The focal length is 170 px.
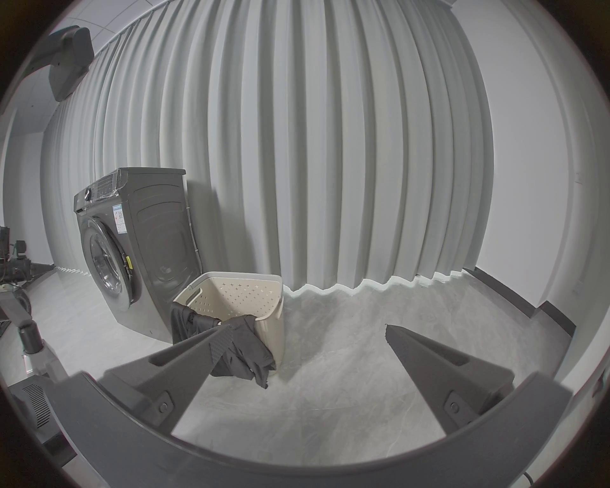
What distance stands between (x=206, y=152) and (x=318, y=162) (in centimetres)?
70.3

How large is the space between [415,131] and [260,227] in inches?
45.58

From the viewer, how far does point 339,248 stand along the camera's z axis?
1.076 meters

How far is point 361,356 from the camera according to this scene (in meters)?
0.631

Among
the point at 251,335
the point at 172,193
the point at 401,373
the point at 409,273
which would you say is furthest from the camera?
the point at 409,273

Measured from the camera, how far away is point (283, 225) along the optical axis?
3.284 feet

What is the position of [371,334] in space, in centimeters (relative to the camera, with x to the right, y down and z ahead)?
(33.8, 46.1, 74.3)

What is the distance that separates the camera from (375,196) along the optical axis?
97.6 centimetres

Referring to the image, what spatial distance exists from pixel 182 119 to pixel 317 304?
4.891ft

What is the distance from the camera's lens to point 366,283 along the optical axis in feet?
3.819

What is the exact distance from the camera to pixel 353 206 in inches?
37.37

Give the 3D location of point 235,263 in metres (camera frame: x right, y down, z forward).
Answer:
(-0.459, 0.131, 1.045)

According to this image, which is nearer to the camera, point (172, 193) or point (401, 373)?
point (401, 373)

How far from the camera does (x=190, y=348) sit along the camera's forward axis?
63 mm

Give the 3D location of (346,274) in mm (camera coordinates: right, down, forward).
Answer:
(284, 211, 1101)

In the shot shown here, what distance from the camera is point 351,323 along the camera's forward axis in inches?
32.64

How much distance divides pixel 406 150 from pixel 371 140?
234 millimetres

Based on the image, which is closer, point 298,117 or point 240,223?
point 298,117

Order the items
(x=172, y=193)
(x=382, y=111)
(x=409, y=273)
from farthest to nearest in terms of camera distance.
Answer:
(x=409, y=273)
(x=382, y=111)
(x=172, y=193)

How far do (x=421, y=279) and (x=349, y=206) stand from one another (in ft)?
2.807

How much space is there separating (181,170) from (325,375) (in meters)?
1.183

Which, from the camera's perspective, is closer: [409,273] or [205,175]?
[205,175]

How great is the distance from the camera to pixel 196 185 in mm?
867
